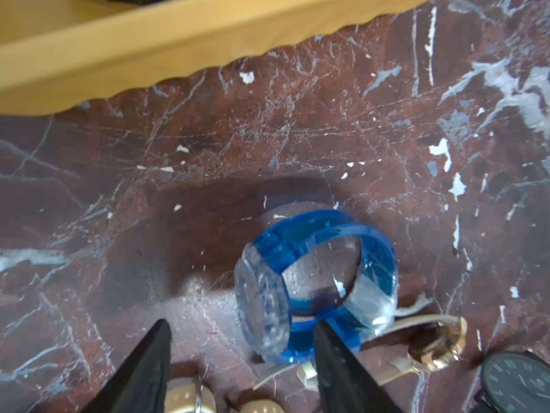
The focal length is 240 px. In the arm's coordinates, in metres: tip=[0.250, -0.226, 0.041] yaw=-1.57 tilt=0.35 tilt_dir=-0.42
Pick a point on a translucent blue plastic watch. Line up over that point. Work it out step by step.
Translucent blue plastic watch: at (279, 339)
Where the gripper would land: (242, 323)
Error right in the image ≈ 0.014 m
Error up in the image ≈ -0.001 m
Image right, in the arm's axes = (cos(yaw), sin(yaw)) = (cos(-1.57), sin(-1.57)) = (0.001, -1.000)
Image up, in the arm's axes = (-sin(yaw), cos(yaw)) = (1.000, 0.001)
Move = error right · image right + error up · image up = 0.014 · (0.001, -1.000) + (-0.001) · (1.000, 0.001) = (-0.001, -0.014) m
Goal = tip + move = (0.250, -0.226) + (-0.001, -0.014) = (0.249, -0.240) m
Length of the move = √((-0.001)² + (-0.014)²) = 0.014 m
Lined up already (within 0.02 m)? 0.014 < 0.02, so yes
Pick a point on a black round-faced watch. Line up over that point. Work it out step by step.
Black round-faced watch: at (523, 385)
Where the gripper would land: (242, 323)
Error right in the image ≈ 0.169 m
Error up in the image ≈ -0.060 m
Image right, in the arm's axes = (cos(yaw), sin(yaw)) = (cos(-1.57), sin(-1.57)) = (0.001, -1.000)
Image up, in the arm's axes = (-sin(yaw), cos(yaw)) = (1.000, 0.001)
Move = error right · image right + error up · image up = 0.169 · (0.001, -1.000) + (-0.060) · (1.000, 0.001) = (-0.060, -0.169) m
Goal = tip + move = (0.250, -0.226) + (-0.060, -0.169) = (0.190, -0.395) m
Length of the move = √((-0.060)² + (-0.169)²) = 0.179 m
Lined up already (within 0.02 m)? 0.179 ≥ 0.02, so no
